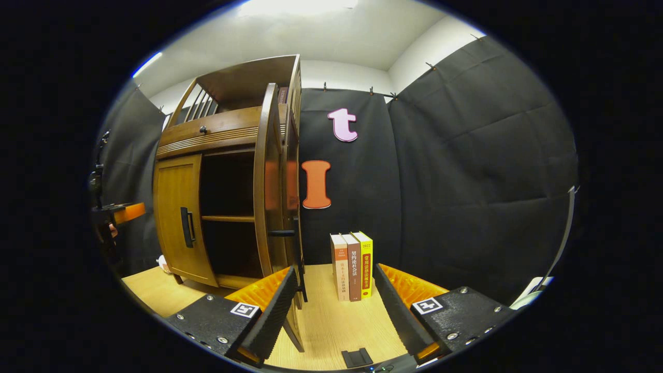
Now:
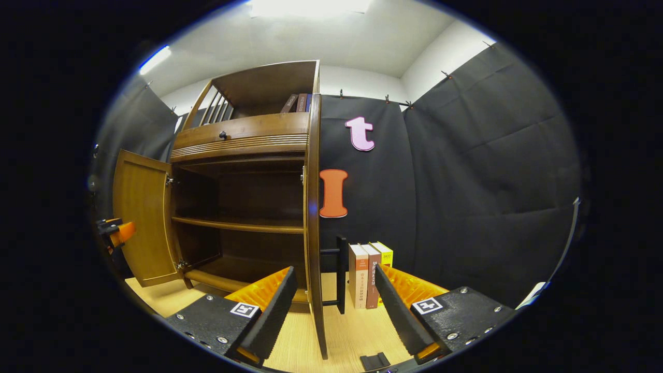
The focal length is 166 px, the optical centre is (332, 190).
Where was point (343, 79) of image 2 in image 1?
[329, 73]
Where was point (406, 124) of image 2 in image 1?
[390, 115]
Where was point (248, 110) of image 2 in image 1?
[231, 105]
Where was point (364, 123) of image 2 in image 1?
[347, 114]
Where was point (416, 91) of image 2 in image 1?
[402, 83]
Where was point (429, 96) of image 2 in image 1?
[413, 87]
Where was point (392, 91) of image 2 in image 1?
[377, 84]
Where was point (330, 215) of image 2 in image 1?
[314, 206]
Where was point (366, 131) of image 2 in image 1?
[349, 122]
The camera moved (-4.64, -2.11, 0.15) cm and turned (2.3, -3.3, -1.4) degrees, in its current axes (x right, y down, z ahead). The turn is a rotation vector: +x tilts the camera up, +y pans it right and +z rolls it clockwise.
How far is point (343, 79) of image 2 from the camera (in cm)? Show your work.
Match in image 1: (329, 73)
Lens distortion: too large to triangulate
Depth by eye ≈ 167.8 cm
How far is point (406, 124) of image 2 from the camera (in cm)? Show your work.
Match in image 1: (390, 115)
Lens distortion: too large to triangulate
Depth by eye ≈ 114.2 cm
